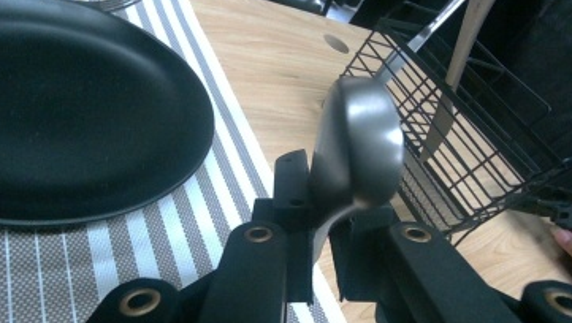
The distance from the black plate at (59, 105) to the striped mat at (35, 288) is 13cm.
In this image, the depth of the striped mat at (35, 288) is roughly 17cm.
The actual distance between pixel (29, 195) and pixel (297, 186) is close to 17cm.
